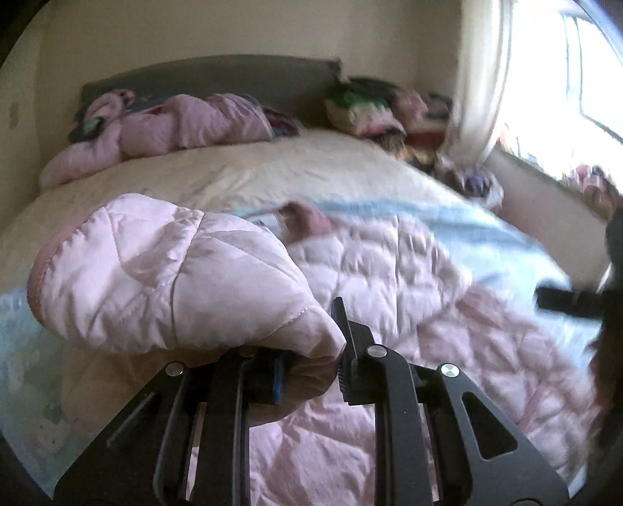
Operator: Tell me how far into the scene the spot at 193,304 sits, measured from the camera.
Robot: 7.2 cm
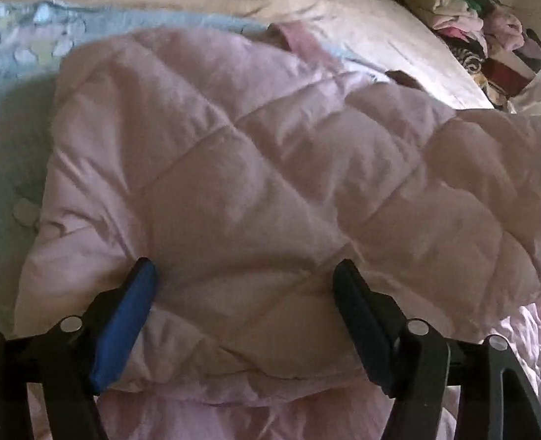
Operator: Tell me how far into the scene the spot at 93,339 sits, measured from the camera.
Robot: 6.3 cm
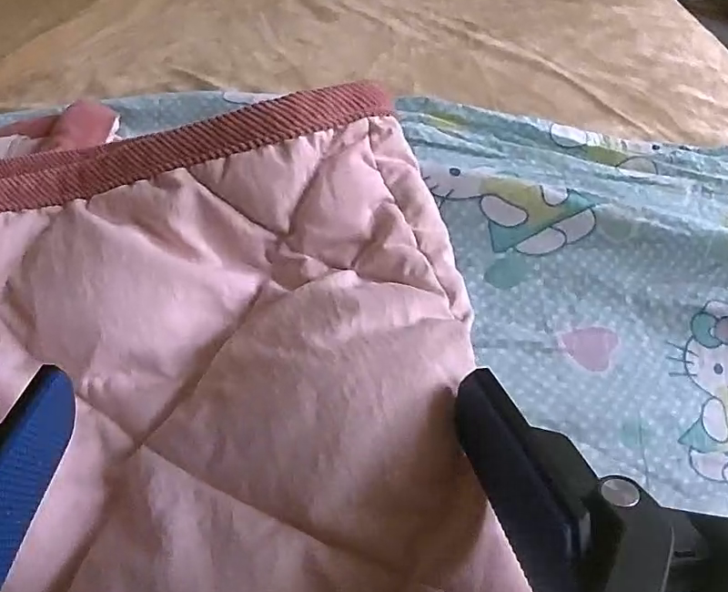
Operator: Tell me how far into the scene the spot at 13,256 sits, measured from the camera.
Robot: 15.4 cm
